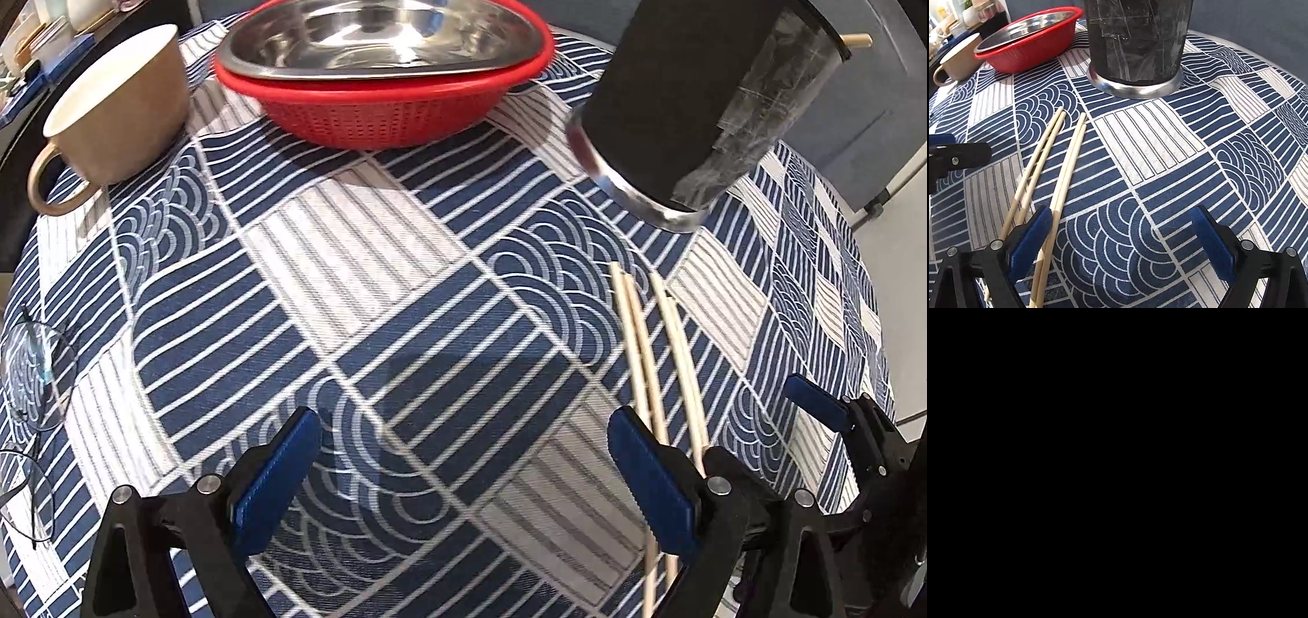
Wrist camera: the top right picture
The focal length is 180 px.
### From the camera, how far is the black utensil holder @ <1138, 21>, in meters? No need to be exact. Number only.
0.11

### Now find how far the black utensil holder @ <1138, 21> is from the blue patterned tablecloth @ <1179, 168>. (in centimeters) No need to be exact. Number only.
12

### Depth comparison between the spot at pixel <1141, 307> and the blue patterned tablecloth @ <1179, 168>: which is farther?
blue patterned tablecloth @ <1179, 168>

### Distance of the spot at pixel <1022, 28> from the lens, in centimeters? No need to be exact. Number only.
24

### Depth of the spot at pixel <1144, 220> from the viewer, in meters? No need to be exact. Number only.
0.12

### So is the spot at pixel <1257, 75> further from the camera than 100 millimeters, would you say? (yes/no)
Yes

